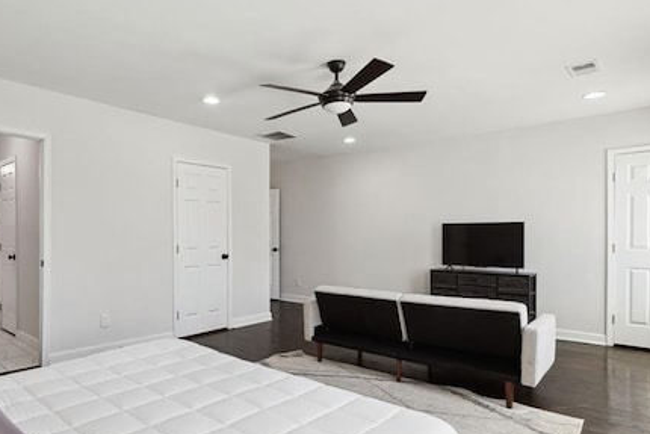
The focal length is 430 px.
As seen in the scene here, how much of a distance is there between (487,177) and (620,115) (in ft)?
4.72

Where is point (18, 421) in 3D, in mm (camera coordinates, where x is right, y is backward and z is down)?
(-1133, -1408, 755)

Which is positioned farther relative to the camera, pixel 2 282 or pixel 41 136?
pixel 2 282

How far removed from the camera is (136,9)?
2515 millimetres

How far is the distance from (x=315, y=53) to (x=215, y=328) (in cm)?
357

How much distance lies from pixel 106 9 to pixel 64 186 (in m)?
1.98

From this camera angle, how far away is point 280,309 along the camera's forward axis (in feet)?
22.8

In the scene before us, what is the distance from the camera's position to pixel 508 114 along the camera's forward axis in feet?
16.7

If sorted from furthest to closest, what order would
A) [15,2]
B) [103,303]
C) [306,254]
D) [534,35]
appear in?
1. [306,254]
2. [103,303]
3. [534,35]
4. [15,2]

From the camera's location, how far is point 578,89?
14.2 ft

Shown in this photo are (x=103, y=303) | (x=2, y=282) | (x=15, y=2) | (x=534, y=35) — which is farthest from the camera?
(x=2, y=282)

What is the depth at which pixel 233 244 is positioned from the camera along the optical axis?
219 inches

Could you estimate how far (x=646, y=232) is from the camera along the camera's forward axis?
5034 millimetres

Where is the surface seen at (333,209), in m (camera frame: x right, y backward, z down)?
(0.10, -7.31, -0.11)

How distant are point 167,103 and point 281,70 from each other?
1423 millimetres

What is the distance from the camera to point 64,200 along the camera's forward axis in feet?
12.4

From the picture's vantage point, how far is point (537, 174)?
222 inches

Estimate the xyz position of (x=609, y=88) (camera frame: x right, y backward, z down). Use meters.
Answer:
(2.52, -4.34, -1.14)

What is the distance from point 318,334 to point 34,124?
10.6 ft

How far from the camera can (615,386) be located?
12.3ft

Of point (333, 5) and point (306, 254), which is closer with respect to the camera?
point (333, 5)

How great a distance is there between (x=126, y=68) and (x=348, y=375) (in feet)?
10.4
